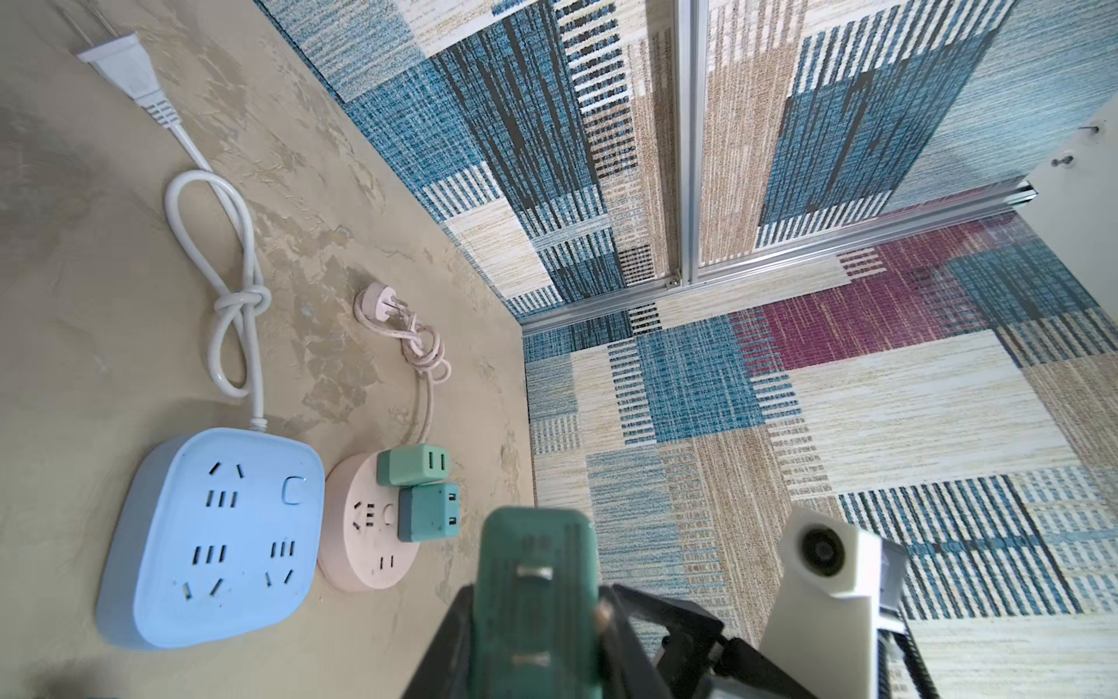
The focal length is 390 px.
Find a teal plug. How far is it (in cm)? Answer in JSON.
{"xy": [428, 503], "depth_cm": 33.2}
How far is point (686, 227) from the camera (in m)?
0.663
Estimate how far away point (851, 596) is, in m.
0.173
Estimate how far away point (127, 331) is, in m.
0.212
